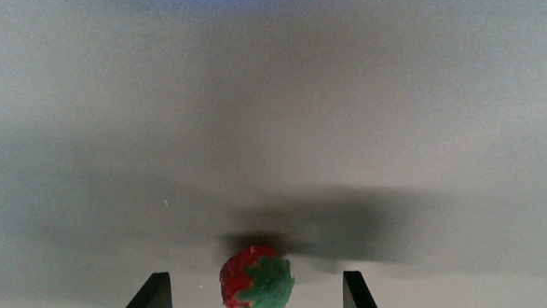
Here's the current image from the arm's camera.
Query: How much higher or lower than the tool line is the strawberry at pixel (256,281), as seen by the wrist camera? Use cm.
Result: 0.9 up
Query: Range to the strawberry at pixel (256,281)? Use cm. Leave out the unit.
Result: 14.8
